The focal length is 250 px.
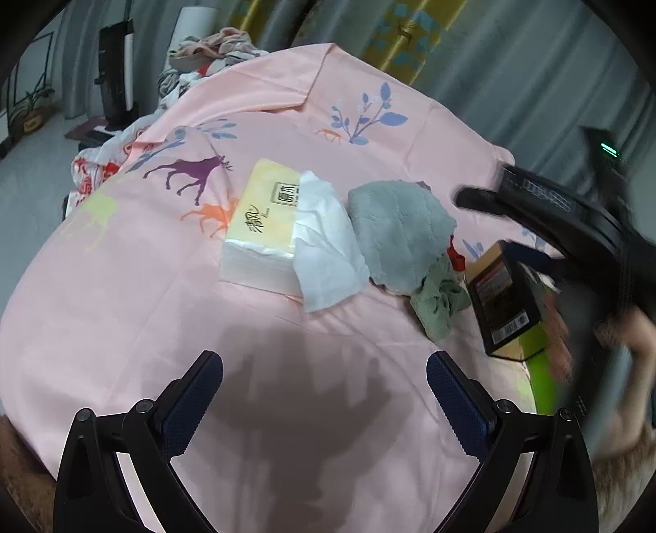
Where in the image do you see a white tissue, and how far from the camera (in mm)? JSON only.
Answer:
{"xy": [328, 254], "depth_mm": 170}

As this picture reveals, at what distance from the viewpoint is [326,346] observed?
197 millimetres

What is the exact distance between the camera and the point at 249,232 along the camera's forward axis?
6.55 inches

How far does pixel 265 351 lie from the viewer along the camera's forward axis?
173 mm

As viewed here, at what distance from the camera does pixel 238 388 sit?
0.489 ft

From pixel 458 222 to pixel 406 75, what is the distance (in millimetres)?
692

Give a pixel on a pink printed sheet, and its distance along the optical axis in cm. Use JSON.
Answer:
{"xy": [286, 122], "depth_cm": 43.0}

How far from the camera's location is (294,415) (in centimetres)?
15.3

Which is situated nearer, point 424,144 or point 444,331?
point 444,331

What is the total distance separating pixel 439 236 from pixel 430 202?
0.04m

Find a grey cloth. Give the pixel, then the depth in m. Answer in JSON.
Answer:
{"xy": [397, 233], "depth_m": 0.259}

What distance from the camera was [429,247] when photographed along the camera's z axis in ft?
0.81

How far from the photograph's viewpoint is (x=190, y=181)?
0.23 m

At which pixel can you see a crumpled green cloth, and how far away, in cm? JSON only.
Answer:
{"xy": [438, 303], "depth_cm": 24.3}

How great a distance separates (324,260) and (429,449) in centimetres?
18.4

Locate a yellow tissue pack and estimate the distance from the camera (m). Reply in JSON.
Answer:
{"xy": [262, 229], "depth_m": 0.170}

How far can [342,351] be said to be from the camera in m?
0.20

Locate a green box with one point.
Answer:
[540,381]

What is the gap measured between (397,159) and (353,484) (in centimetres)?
58.8

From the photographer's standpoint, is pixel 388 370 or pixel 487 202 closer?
pixel 487 202

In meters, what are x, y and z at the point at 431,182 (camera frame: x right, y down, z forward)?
(0.249, -0.232, 0.528)

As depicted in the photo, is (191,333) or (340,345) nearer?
(191,333)

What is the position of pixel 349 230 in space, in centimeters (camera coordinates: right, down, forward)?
(2.1, -4.5, 22.1)
